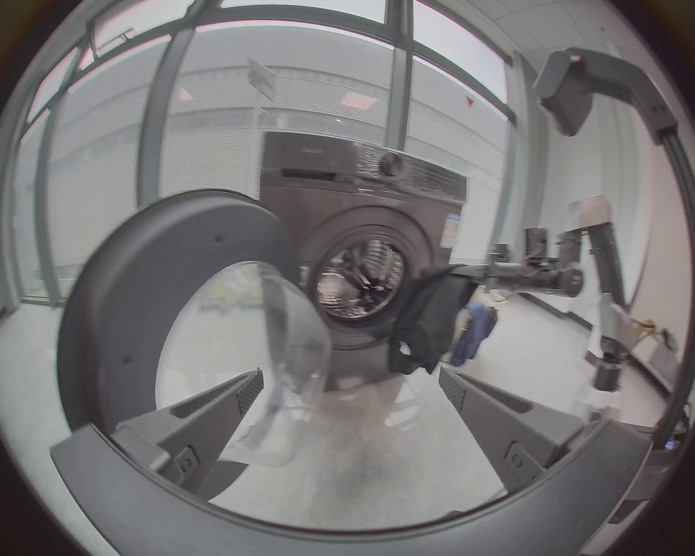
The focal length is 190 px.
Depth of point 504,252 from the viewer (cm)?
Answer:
I'd say 30.0 cm.
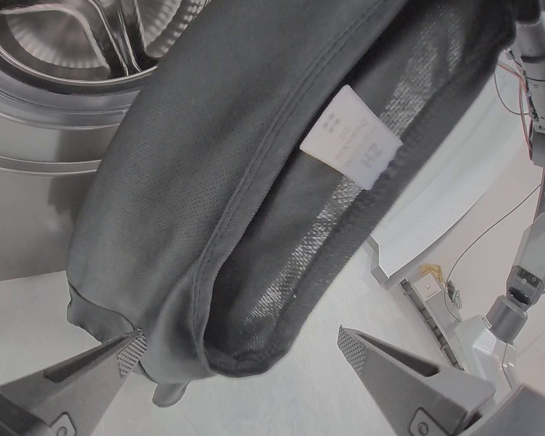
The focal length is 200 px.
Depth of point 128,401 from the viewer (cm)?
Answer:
I'd say 18.9 cm.
